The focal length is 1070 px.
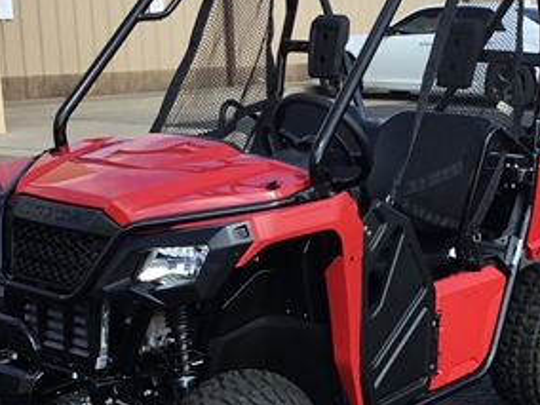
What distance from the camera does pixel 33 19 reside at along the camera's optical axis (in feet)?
50.3

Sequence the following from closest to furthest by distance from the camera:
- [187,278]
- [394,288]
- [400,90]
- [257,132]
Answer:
1. [187,278]
2. [394,288]
3. [257,132]
4. [400,90]

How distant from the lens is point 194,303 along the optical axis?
3142 mm

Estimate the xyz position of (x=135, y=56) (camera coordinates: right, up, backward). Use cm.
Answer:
(-199, 218, -1633)

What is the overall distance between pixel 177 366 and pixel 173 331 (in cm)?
11

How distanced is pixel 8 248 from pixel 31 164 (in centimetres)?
31

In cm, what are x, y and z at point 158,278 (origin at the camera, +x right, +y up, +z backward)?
(-30, -21, -293)

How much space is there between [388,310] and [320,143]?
73 cm

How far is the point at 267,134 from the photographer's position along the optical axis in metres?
4.25

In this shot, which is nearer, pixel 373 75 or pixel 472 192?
pixel 472 192

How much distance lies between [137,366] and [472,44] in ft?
5.51

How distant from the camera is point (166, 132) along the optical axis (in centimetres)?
432

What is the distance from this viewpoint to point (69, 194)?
3151mm

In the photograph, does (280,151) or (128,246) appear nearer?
(128,246)

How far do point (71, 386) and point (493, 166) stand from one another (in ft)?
6.21

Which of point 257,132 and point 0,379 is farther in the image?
point 257,132

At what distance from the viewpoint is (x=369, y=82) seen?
1492 centimetres

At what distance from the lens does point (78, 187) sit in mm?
3180

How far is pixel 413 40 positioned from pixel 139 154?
39.1ft

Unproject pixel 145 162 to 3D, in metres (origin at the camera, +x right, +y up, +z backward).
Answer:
(-0.38, 0.12, -3.39)

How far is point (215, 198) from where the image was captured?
120 inches

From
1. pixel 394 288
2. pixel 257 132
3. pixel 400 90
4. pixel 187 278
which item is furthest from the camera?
pixel 400 90

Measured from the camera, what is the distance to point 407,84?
47.3 feet
